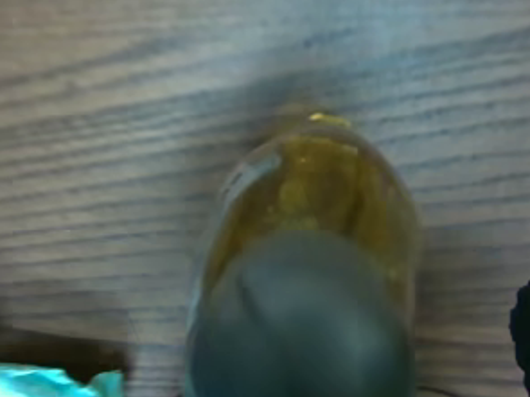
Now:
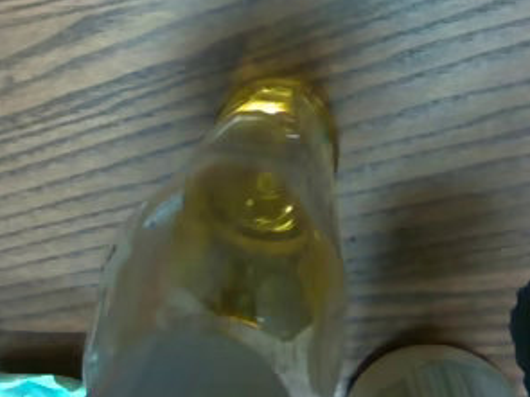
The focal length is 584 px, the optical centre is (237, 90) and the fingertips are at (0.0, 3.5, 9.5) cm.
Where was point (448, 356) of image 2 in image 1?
out of view
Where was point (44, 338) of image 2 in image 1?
[49, 340]
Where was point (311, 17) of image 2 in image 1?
[355, 67]
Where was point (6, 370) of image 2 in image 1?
[14, 362]
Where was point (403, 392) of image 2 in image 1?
out of view
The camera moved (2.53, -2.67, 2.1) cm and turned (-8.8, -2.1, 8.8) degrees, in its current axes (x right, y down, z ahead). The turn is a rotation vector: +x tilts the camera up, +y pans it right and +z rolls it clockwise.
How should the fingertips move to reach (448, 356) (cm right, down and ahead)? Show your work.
In image 1: out of view, so can't triangulate
Estimated depth ≈ 20.8 cm
Right of the camera ≈ 7.6 cm
Down from the camera ≈ 9.6 cm
Offset = (right, down, depth) − fingertips = (7.6, 9.6, 20.8) − (0.0, 3.5, 9.5) = (7.6, 6.1, 11.3) cm
Between the fingers? no
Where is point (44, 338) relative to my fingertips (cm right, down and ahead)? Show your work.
In image 1: (49, 340)
Lens distortion: small
Corrected for the turn = (49, 340) rotated by (8.8, 2.1, -8.8) degrees = (113, 260)
Disparity in y = 260 − 338 = -78 px
Pixels from centre = 260 − 90 = 170 px
Depth = (focal length × move down − pixels from centre × move ahead) ÷ disparity = (584 × (-2.67) − 170 × 2.1) ÷ (-78) = (-1559.28 − 357) ÷ (-78) = -1916.28 ÷ (-78) = 24.6 cm
Right of the camera ≈ -8.2 cm
Down from the camera ≈ 10.6 cm
Offset = (right, down, depth) − fingertips = (-8.2, 10.6, 24.6) − (0.0, 3.5, 9.5) = (-8.2, 7.1, 15.1) cm
Between the fingers? no
